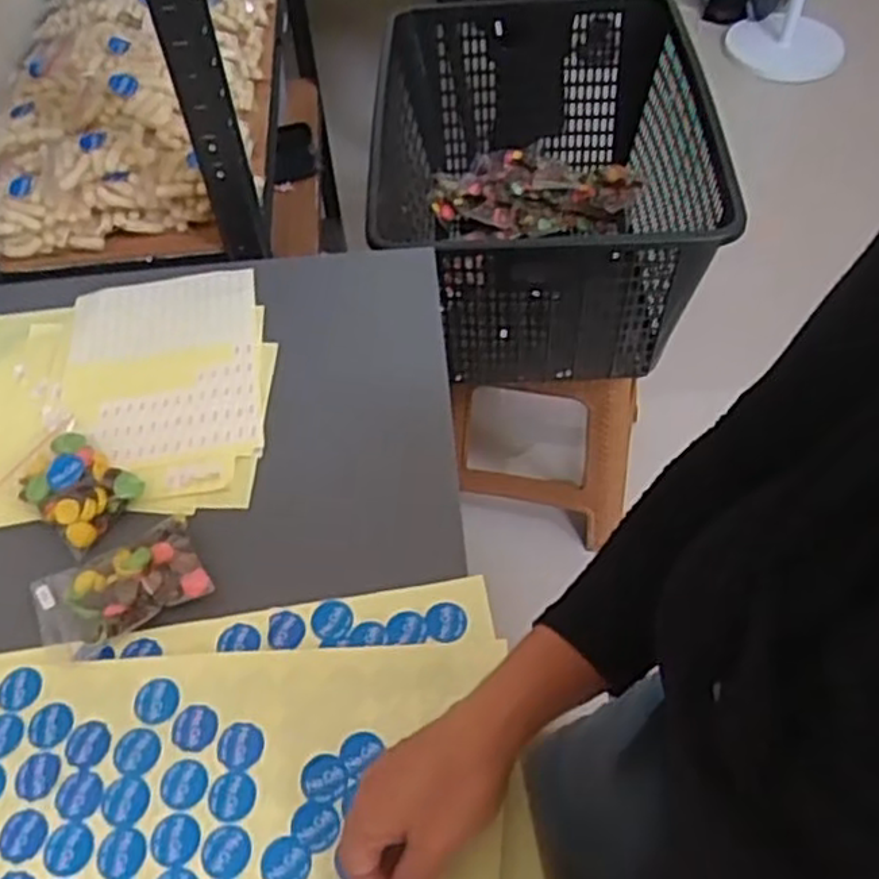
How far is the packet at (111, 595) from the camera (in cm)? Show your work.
Endpoints: (39, 629), (198, 553)
Real span: about 12.2 cm
Span in pixels = sqrt((198 - 39)^2 + (629 - 553)^2) = 176 px
Focal length: about 860 px
Distance = focal length * real span / span in pixels = 860 * 12.2 / 176 = 59.6 cm
